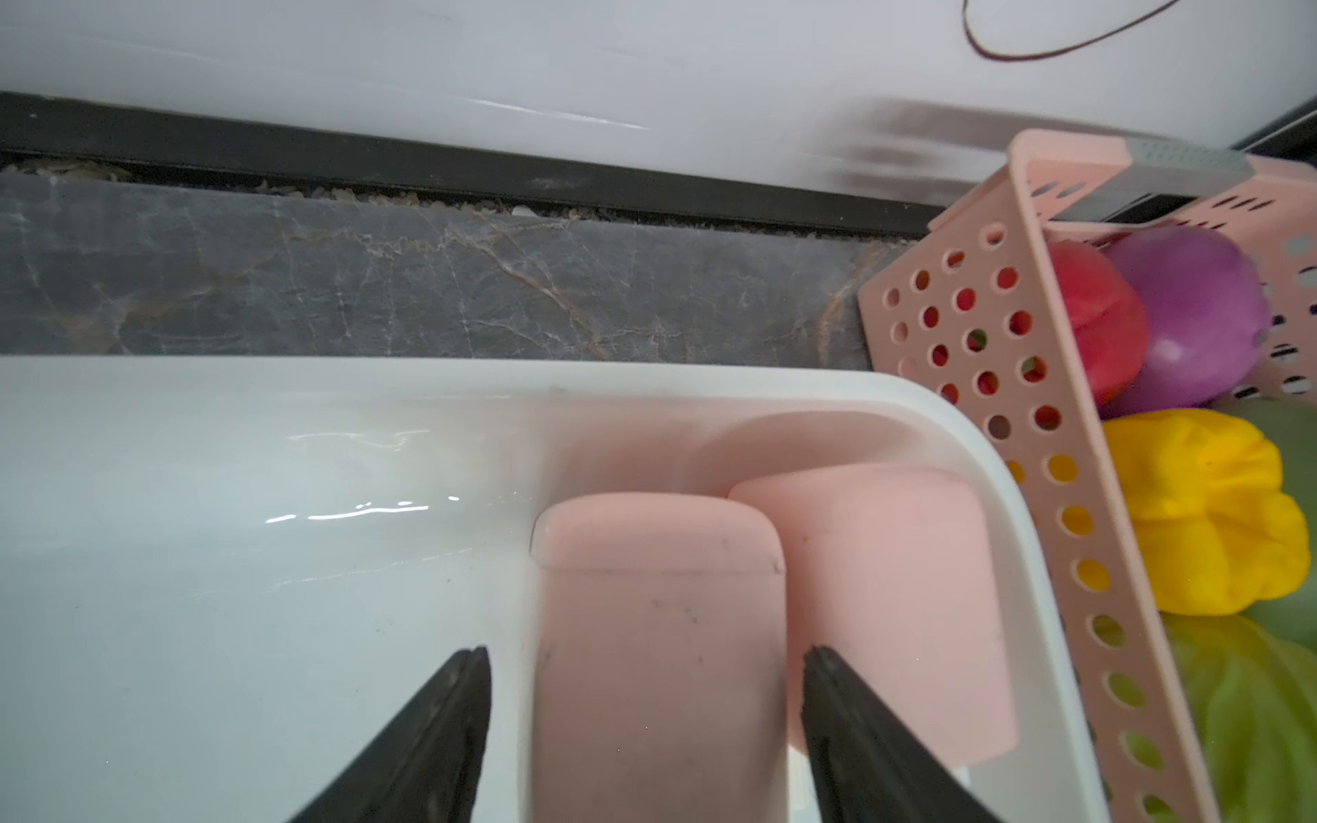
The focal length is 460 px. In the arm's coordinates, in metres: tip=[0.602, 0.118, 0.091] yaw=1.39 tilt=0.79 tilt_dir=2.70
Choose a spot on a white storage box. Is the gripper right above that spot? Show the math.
White storage box: at (285, 371)
Going straight down, the gripper lands at: (647, 671)
Error right in the image ≈ -0.074 m
Error up in the image ≈ 0.053 m
Image right, in the arm's axes = (cos(yaw), sin(yaw)) = (cos(1.39), sin(1.39)) = (0.180, 0.984)
Image up, in the arm's axes = (-sin(yaw), cos(yaw)) = (-0.984, 0.180)
Move = error right · image right + error up · image up = -0.074 · (0.180, 0.984) + 0.053 · (-0.984, 0.180) = (-0.065, -0.063) m
Goal = tip + move = (0.602, 0.118) + (-0.065, -0.063) = (0.537, 0.055) m
Length of the move = √((-0.065)² + (-0.063)²) = 0.091 m
Lined up (within 0.02 m)? 0.091 ≥ 0.02, so no
